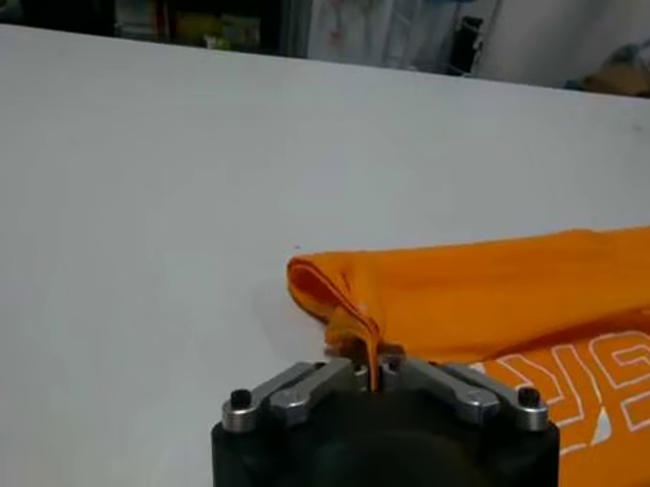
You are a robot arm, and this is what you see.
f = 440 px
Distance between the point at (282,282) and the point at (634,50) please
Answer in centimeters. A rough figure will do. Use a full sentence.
From the point at (282,282) to the point at (634,50) it is 274 cm.
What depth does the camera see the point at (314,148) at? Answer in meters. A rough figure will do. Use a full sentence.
From the viewpoint of this photo, the point at (314,148) is 0.40 m away.
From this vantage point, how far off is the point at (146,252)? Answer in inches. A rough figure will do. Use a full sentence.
Looking through the camera, the point at (146,252) is about 11 in away.
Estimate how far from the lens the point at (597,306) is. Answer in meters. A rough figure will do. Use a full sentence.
The point at (597,306) has a depth from the camera of 0.26 m.
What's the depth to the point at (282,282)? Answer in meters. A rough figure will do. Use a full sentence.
The depth of the point at (282,282) is 0.26 m.
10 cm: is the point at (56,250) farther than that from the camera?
Yep
